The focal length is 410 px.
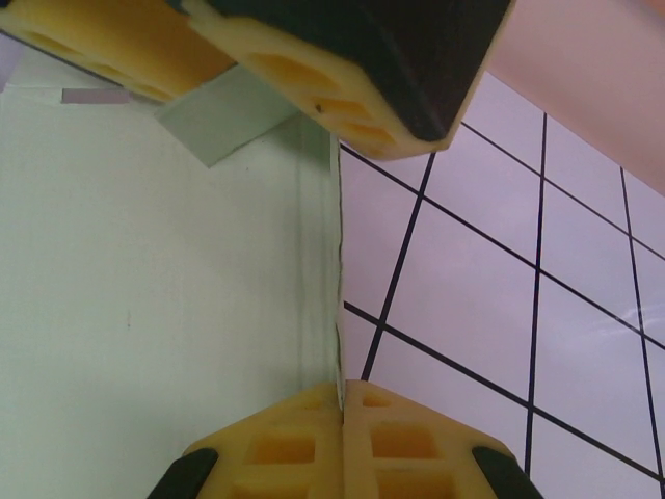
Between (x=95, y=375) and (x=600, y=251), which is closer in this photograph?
(x=95, y=375)

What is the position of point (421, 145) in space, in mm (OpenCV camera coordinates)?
(14, -17, 66)

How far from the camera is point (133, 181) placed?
0.544ft

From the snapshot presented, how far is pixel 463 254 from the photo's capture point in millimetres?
261

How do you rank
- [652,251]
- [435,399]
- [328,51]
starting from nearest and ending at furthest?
[328,51], [435,399], [652,251]

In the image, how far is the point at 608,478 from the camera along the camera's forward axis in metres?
0.227

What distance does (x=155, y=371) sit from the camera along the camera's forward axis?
0.492 ft

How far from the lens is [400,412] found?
74 millimetres

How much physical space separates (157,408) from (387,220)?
158mm

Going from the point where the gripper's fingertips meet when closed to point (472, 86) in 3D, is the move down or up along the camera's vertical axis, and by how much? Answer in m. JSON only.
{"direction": "up", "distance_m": 0.059}

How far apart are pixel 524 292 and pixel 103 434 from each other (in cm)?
24.5

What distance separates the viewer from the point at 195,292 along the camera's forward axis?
0.505ft

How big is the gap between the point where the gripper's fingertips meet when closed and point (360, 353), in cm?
10.8

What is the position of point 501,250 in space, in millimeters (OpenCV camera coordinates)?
(115, -3, 279)

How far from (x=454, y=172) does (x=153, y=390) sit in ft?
0.787

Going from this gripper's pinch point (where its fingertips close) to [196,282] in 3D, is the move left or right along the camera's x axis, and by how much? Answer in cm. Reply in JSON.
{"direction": "left", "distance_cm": 5.3}

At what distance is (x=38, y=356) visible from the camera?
146 mm

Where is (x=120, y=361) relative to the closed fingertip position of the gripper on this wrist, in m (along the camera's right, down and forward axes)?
(-0.080, 0.005, 0.057)

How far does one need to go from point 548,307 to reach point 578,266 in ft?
0.195

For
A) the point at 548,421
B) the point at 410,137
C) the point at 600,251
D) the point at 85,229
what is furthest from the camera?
the point at 600,251

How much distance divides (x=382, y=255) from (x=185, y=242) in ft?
0.375

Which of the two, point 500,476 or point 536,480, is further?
point 536,480

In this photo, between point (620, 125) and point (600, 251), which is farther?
point (620, 125)

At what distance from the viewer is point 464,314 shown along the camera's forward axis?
0.239m

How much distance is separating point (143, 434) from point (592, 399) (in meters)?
0.252

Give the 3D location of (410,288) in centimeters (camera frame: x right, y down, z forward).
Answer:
(4.4, 2.0, 23.2)

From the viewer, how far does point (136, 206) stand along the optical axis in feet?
0.538
